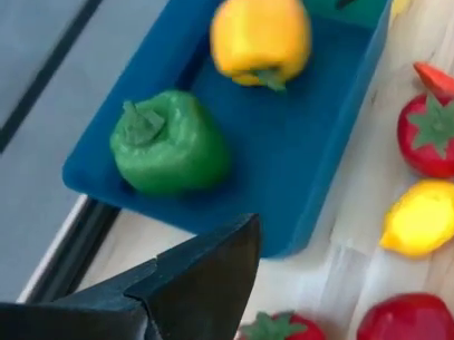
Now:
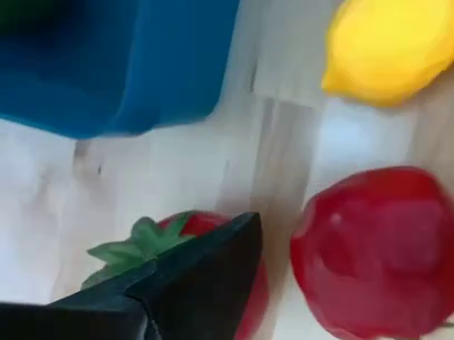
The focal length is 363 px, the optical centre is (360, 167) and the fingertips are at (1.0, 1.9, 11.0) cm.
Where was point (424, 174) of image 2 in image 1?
[437, 296]
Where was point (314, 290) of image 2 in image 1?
out of view
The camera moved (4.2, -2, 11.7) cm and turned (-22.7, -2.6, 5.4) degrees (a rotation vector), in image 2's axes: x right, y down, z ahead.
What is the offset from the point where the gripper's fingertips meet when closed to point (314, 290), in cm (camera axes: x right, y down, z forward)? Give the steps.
Match in image 1: out of view, so can't triangulate
Estimated depth ≈ 12.2 cm
Right of the camera = (x - centre x) * depth / focal length = (314 - 360) * 12.2 / 363 = -1.5 cm
Down from the camera = (y - centre y) * depth / focal length = (290 - 167) * 12.2 / 363 = 4.1 cm
From the fingertips = (right, down, depth) - fingertips = (-1.5, 4.1, 12.2) - (1.0, 1.9, 11.0) = (-2.5, 2.2, 1.2) cm
If I closed now, would that point be between the fingertips? no
